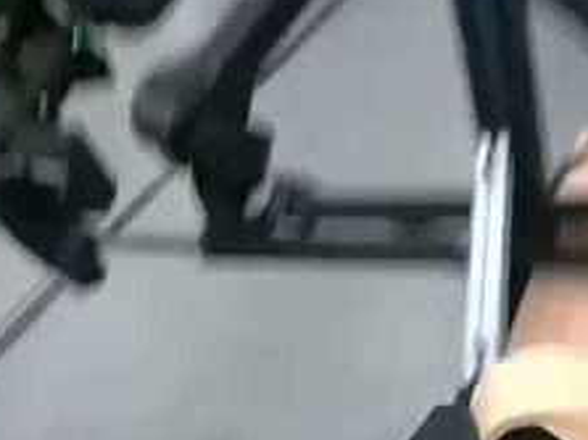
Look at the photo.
Find the distance between the spot at pixel 278,32 and the spot at pixel 38,77.
a. 177 mm
b. 91 mm
a.
Estimate the camera's range to the spot at pixel 38,77.
a. 392 mm
b. 559 mm
b.
Estimate depth: the spot at pixel 9,385.
a. 3165 mm
b. 1976 mm
b.
Quick one: the spot at pixel 278,32 or the spot at pixel 80,301, which is farther out from the camera?
a. the spot at pixel 80,301
b. the spot at pixel 278,32
a.
Distance from camera to the spot at pixel 122,288: does it exceed 3000 mm?
a. Yes
b. No
b.
